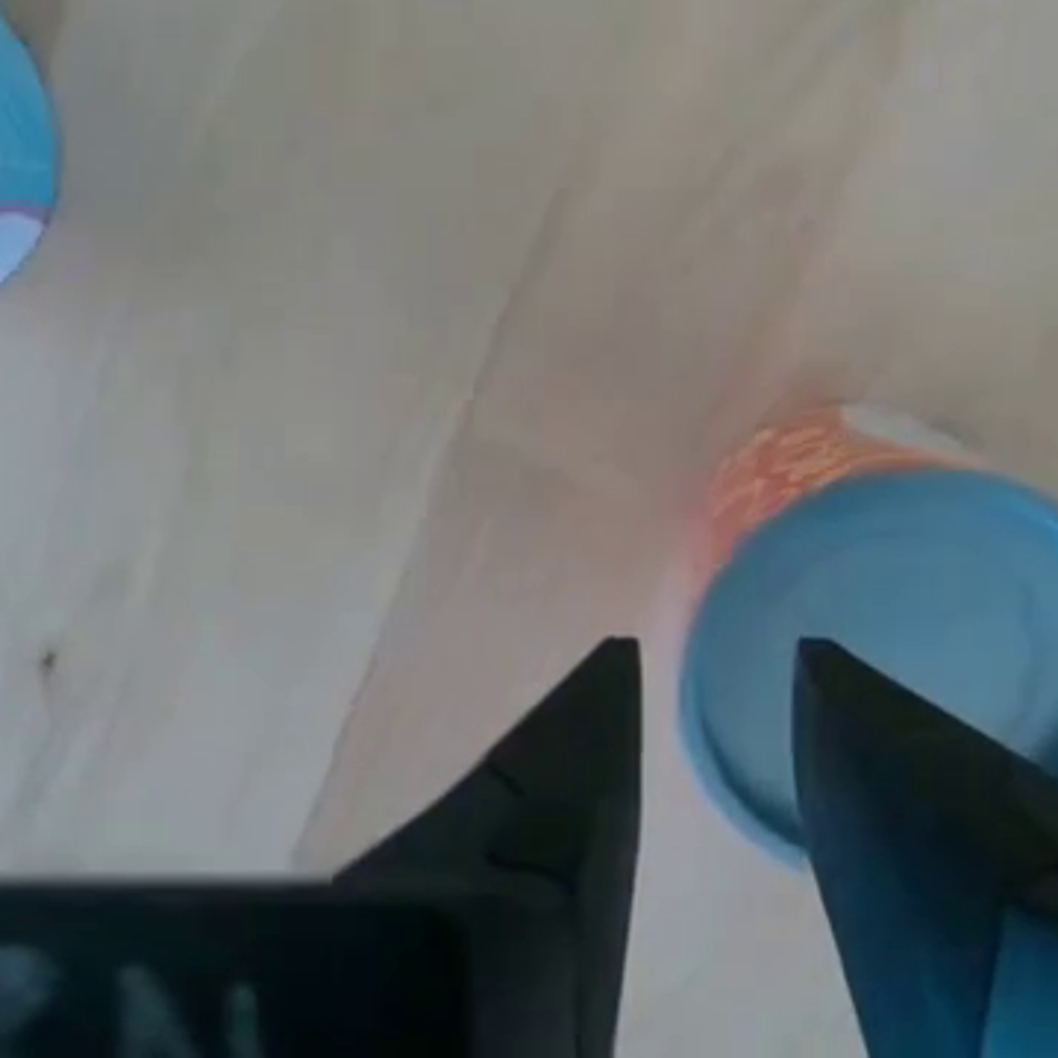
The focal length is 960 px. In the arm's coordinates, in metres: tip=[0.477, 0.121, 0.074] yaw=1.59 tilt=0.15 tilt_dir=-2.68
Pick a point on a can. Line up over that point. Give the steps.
Can: pixel (886, 548)
Going straight down, the gripper lands at: (698, 616)
Gap right in the image ≈ 0.026 m
Gap up in the image ≈ 0.010 m
Image right, in the arm's axes = (cos(yaw), sin(yaw)) = (cos(1.59), sin(1.59)) = (-0.019, 1.000)
Image up, in the arm's axes = (-sin(yaw), cos(yaw)) = (-1.000, -0.019)
Move = gap right * image right + gap up * image up = 0.026 * (-0.019, 1.000) + 0.010 * (-1.000, -0.019) = (-0.010, 0.026) m
New position = tip + move = (0.477, 0.121) + (-0.010, 0.026) = (0.467, 0.147) m
Distance to move = sqrt((-0.010)^2 + 0.026^2) = 0.028 m
Already lined up (within 0.02 m)? 0.028 >= 0.02, so no
